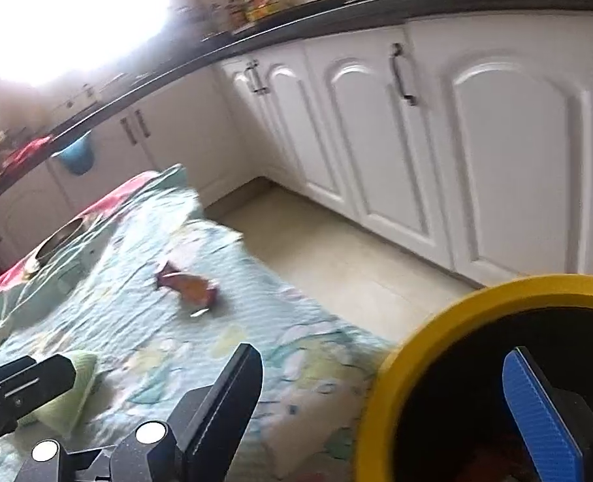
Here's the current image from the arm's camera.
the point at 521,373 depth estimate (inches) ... 3.5
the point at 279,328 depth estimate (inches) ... 11.6
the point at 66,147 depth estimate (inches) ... 56.8
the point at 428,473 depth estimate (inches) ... 11.9
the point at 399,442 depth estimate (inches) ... 10.0
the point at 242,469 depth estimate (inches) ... 8.4
